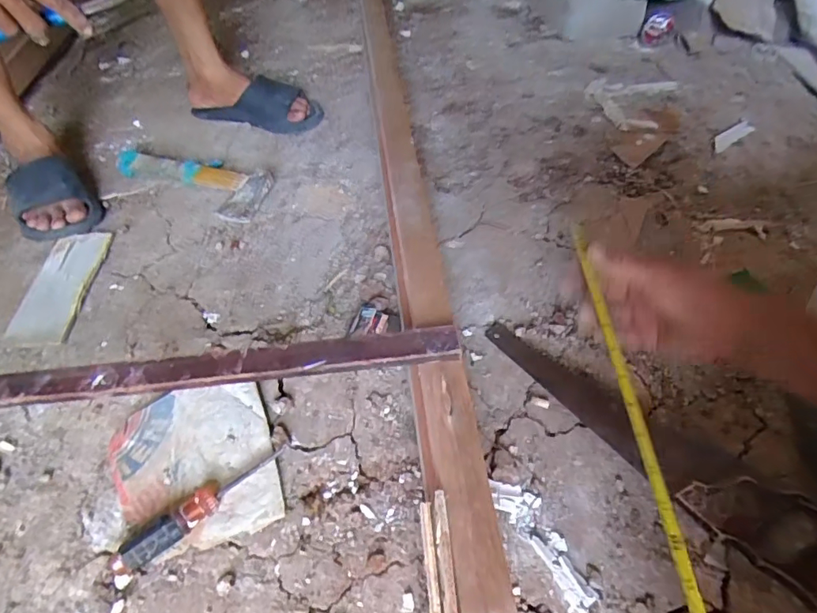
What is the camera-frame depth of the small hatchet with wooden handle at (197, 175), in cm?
93.4
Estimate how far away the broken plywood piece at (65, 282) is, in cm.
76.6
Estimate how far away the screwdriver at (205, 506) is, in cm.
54.3
